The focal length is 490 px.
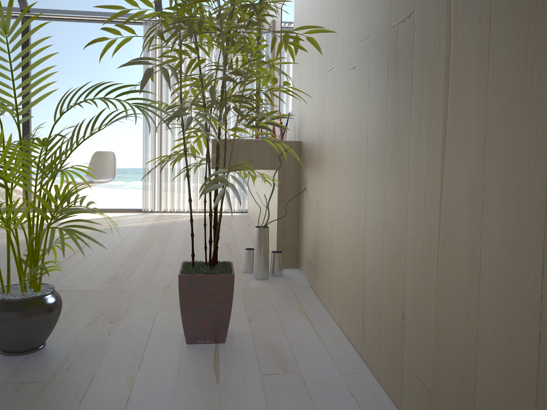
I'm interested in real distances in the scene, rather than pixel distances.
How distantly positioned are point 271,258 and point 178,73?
125cm

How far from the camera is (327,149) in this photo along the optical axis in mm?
2265

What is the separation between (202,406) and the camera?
4.60 ft

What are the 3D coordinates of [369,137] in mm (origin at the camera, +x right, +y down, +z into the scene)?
(326, -230, 1659)

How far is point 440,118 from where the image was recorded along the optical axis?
1146mm

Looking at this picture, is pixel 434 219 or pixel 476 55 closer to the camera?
pixel 476 55

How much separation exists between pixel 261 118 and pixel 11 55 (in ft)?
47.7

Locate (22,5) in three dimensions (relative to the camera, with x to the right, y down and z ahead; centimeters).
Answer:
(-260, -206, 498)

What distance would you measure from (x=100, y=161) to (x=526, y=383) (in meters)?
4.79

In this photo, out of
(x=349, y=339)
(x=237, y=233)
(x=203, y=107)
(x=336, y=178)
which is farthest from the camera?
(x=237, y=233)

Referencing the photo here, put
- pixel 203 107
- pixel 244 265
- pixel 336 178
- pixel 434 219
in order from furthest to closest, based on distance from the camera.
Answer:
pixel 244 265 > pixel 336 178 > pixel 203 107 > pixel 434 219

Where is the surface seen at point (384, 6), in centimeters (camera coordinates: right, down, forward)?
(35, -62, 151)

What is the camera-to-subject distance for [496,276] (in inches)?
36.6

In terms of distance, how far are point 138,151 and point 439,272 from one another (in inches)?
589

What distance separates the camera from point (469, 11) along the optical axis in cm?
101

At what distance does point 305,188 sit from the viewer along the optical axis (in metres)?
2.78

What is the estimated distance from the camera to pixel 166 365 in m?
1.66

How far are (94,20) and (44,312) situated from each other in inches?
169

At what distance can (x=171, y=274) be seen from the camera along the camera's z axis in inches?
111

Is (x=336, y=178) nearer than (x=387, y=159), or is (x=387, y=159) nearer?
(x=387, y=159)

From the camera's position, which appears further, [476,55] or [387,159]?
[387,159]

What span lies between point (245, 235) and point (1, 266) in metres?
1.85

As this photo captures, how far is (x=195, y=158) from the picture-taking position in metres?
2.05
